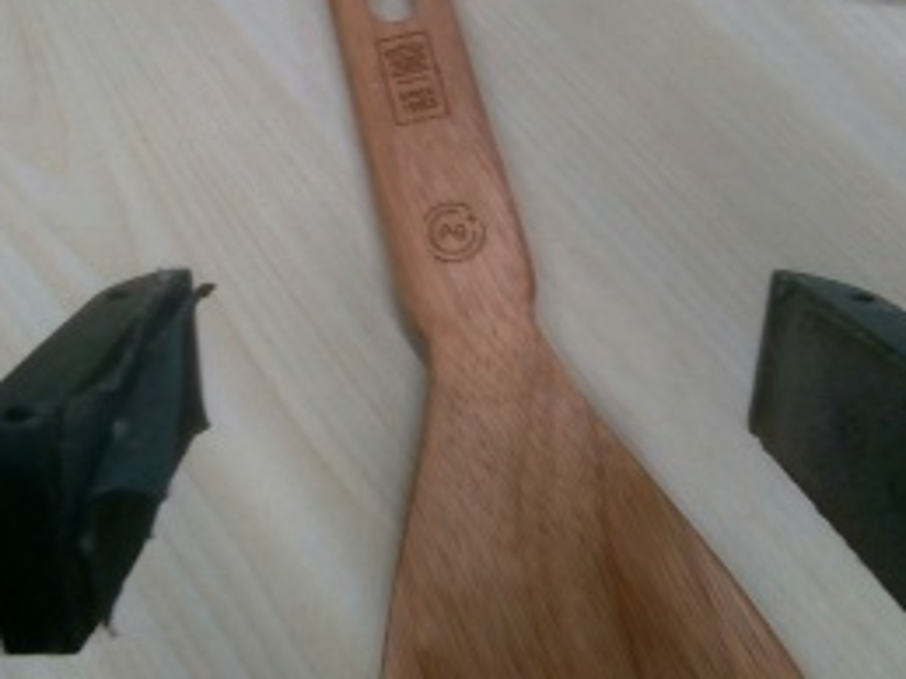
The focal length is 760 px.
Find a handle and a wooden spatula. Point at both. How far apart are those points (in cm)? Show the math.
Handle: at (463, 267), depth ≈ 13.5 cm
Wooden spatula: at (561, 582), depth ≈ 12.0 cm
Gap across the image ≈ 5.2 cm
Depth gap = 13.5 - 12.0 = 1.5 cm
Total distance = sqrt(gap across the image^2 + depth gap^2) = sqrt(5.2^2 + 1.5^2) = 5.4 cm
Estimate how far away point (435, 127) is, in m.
0.145
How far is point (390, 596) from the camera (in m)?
0.124
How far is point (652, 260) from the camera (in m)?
0.145
